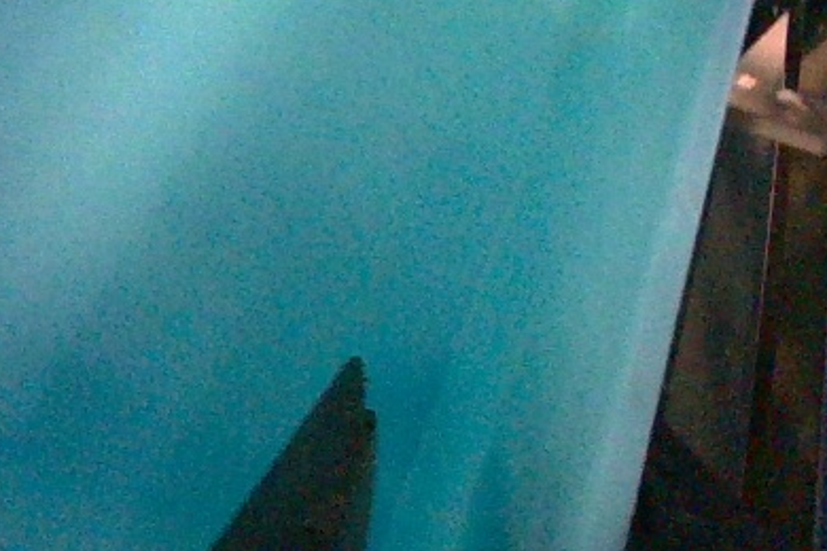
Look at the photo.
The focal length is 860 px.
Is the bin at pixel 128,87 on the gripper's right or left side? Left.
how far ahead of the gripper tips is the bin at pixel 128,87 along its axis 8.8 centimeters.
